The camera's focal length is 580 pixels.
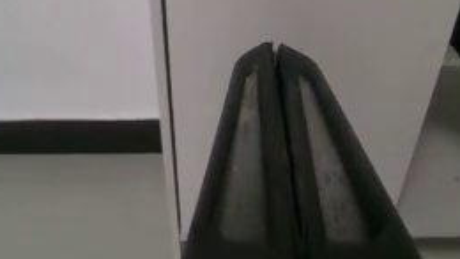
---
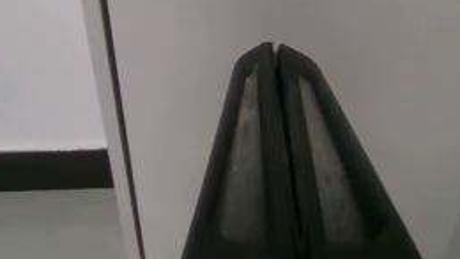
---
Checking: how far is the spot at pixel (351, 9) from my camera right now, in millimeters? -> 291
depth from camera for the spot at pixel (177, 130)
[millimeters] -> 334
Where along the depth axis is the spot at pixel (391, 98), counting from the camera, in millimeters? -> 338
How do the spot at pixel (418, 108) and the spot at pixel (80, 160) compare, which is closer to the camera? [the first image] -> spot at pixel (418, 108)
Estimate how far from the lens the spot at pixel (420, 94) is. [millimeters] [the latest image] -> 338
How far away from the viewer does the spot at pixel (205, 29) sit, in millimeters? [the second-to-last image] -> 457
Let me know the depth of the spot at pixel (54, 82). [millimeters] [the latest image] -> 658
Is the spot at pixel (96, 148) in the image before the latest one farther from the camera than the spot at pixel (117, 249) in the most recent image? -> Yes
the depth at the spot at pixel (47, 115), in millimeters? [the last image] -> 692
